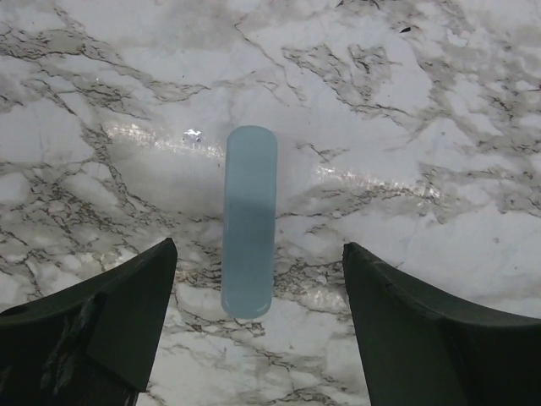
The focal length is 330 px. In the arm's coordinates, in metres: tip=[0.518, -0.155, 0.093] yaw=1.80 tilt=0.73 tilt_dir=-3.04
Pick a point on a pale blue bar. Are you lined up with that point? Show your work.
Pale blue bar: pixel (252, 145)
Spot straight below the gripper: (255, 234)
Gap right in the picture ~ 0.000 m
Gap up in the picture ~ 0.046 m
Picture right, in the arm's axes = (cos(yaw), sin(yaw)) = (cos(1.80), sin(1.80)) = (-0.227, 0.974)
Picture up, in the arm's axes = (-sin(yaw), cos(yaw)) = (-0.974, -0.227)
Move = gap right * picture right + gap up * picture up = 0.000 * (-0.227, 0.974) + 0.046 * (-0.974, -0.227) = (-0.045, -0.010) m
Target = tip + move = (0.518, -0.155) + (-0.045, -0.010) = (0.473, -0.165) m
Distance to move = sqrt((-0.045)**2 + (-0.010)**2) = 0.046 m
Lined up (within 0.02 m)? 0.046 >= 0.02, so no
